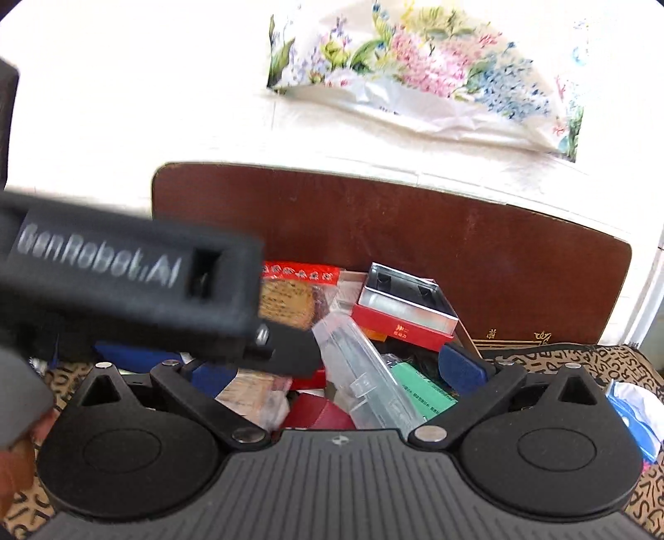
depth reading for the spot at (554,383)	7 centimeters
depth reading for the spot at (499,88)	31 centimeters
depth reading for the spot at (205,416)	6 centimeters
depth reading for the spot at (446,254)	42 centimeters
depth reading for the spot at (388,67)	32 centimeters
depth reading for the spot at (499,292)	44 centimeters
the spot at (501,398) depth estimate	7 centimeters
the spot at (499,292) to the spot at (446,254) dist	12 centimeters
